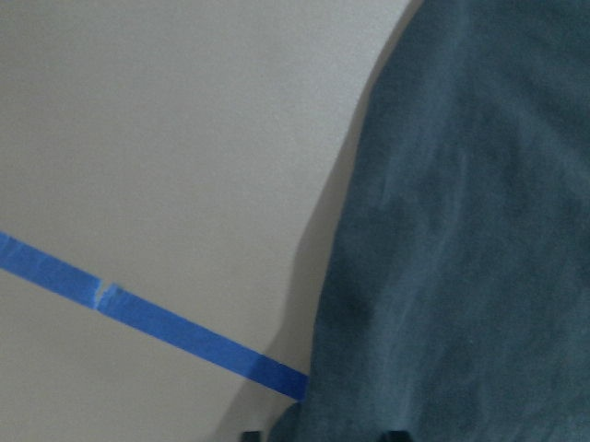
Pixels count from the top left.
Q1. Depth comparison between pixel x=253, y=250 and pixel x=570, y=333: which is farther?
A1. Pixel x=570, y=333.

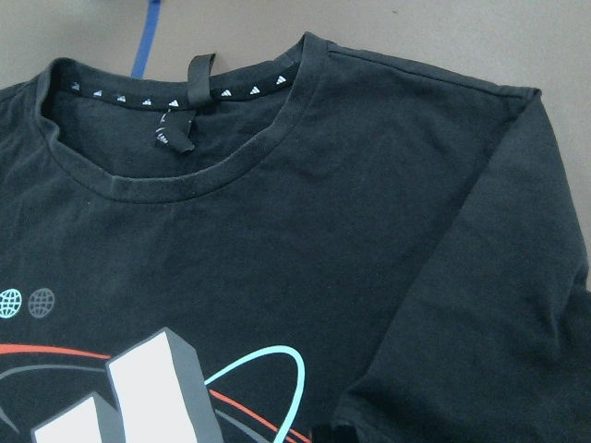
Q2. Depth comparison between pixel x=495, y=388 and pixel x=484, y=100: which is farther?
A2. Pixel x=484, y=100.

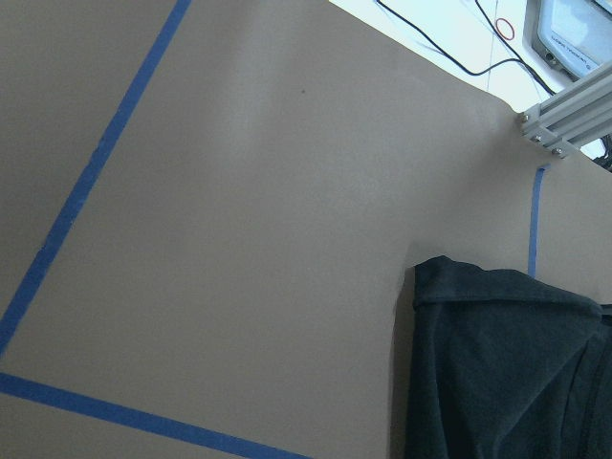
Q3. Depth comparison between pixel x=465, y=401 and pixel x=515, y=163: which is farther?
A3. Pixel x=515, y=163.

